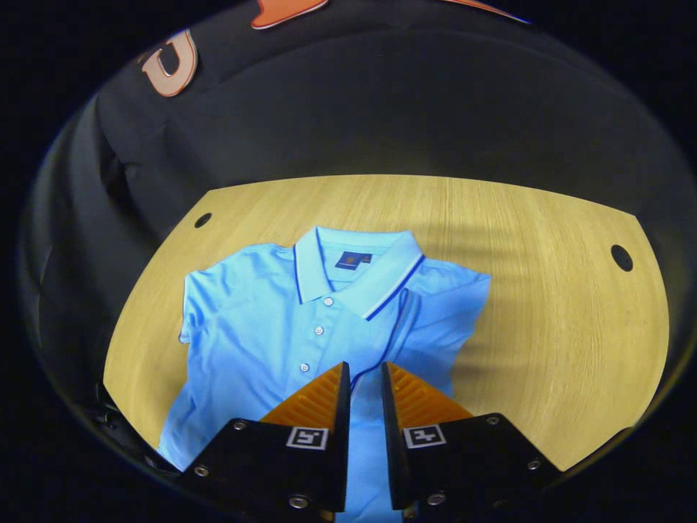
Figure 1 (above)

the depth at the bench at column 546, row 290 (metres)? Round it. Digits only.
0.18

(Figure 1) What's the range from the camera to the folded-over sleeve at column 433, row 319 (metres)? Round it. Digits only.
0.20

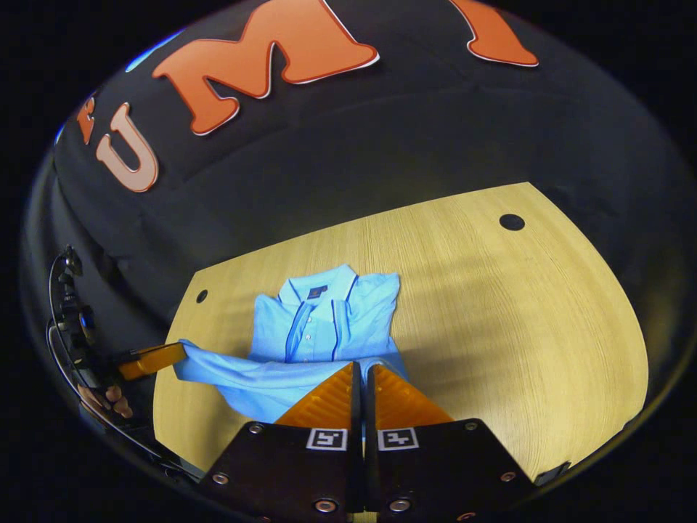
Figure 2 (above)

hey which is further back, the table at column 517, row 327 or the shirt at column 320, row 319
shirt

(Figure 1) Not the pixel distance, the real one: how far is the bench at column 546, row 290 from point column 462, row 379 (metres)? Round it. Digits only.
0.14

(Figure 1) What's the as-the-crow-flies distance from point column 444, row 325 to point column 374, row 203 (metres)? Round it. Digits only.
0.23

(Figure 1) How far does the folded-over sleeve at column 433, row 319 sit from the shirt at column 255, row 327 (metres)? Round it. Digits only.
0.19

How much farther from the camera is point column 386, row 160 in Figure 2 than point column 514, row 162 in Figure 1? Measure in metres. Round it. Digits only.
0.14

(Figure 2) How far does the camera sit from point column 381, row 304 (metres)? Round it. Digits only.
0.33

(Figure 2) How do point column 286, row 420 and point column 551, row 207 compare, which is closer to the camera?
point column 286, row 420

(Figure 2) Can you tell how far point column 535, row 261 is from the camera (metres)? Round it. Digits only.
0.29

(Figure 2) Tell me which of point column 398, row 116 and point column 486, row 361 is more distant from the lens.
point column 398, row 116

